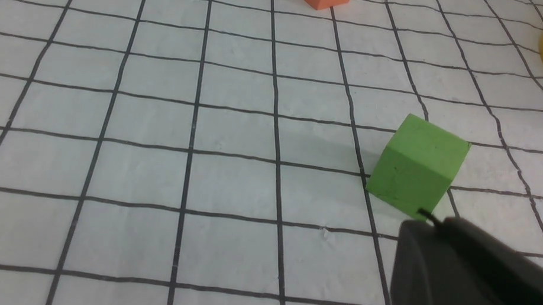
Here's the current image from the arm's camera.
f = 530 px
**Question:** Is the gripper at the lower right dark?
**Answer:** Yes, it's dark.

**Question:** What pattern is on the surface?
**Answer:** It has a grid of thin lines on a pale background.

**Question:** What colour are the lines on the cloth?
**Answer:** The lines on the cloth are black.

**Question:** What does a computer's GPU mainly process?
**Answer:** Graphics and parallel calculations

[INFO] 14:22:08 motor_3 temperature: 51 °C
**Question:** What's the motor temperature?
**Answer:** 51 °C

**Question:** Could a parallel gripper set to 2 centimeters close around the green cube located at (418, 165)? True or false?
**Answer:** False

